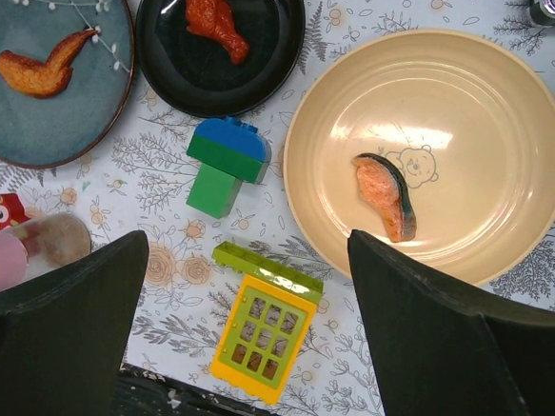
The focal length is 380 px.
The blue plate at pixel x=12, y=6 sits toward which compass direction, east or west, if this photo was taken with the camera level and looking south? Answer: east
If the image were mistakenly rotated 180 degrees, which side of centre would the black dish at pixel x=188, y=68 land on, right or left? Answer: right
